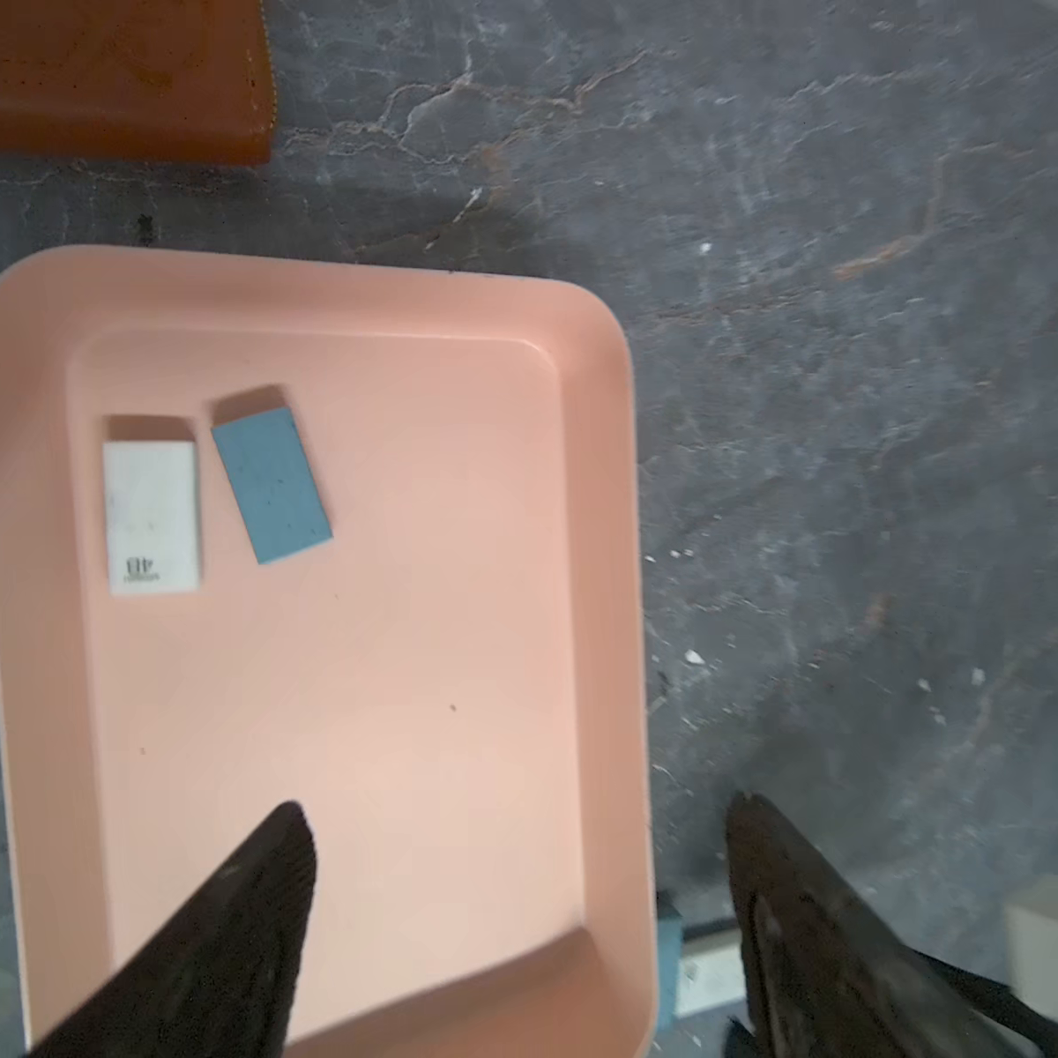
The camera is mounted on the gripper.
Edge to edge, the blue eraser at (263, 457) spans 2.4 cm.
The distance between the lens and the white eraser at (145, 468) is 18.0 cm.
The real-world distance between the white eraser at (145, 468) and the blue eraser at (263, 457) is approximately 3.3 cm.
